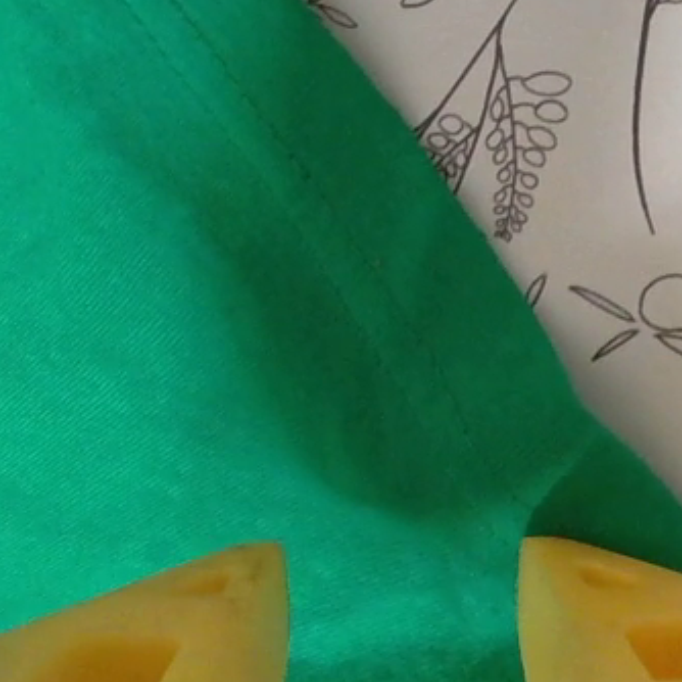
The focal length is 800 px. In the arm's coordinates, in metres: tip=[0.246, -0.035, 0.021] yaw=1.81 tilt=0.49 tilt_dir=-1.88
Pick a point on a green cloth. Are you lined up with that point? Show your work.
Green cloth: pixel (117, 295)
Going straight down, the gripper lands at: (429, 543)
Gap right in the picture ≈ -0.049 m
Gap up in the picture ≈ 0.027 m
Picture right, in the arm's axes = (cos(yaw), sin(yaw)) = (cos(1.81), sin(1.81)) = (-0.237, 0.972)
Picture up, in the arm's axes = (-sin(yaw), cos(yaw)) = (-0.972, -0.237)
Move = gap right × picture right + gap up × picture up = -0.049 × (-0.237, 0.972) + 0.027 × (-0.972, -0.237) = (-0.015, -0.054) m
Goal = tip + move = (0.246, -0.035) + (-0.015, -0.054) = (0.231, -0.089) m
Length of the move = √((-0.015)² + (-0.054)²) = 0.056 m
Lined up (within 0.02 m)? 0.056 ≥ 0.02, so no
